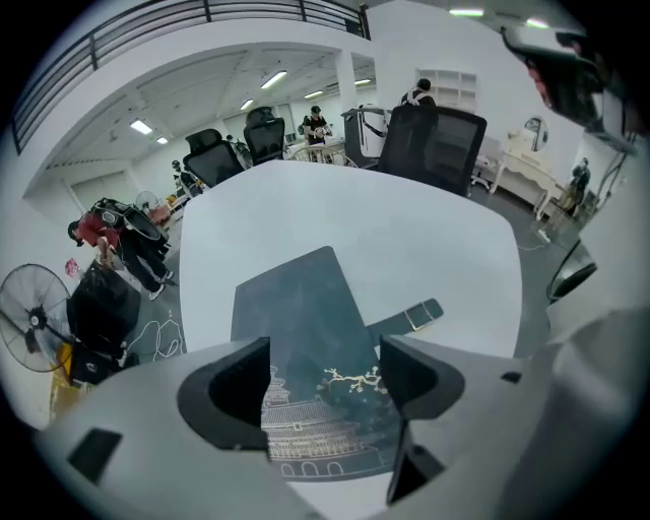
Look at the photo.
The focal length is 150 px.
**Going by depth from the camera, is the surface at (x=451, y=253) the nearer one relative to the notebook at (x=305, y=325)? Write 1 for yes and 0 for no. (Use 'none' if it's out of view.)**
0

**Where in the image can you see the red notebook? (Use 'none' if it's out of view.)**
none

